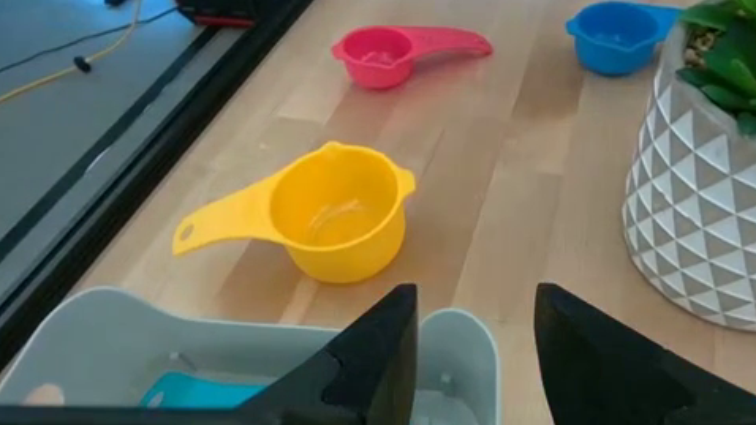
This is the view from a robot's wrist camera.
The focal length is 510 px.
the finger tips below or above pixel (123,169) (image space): below
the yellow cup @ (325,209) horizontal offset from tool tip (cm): 7.8 left
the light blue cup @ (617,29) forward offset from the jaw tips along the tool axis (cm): 35.0
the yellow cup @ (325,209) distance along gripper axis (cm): 22.0
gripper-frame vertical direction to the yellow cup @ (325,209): down
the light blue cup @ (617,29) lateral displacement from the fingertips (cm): 14.6 right
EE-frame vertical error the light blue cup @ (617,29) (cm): 5.5 up
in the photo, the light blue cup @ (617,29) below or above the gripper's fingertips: above
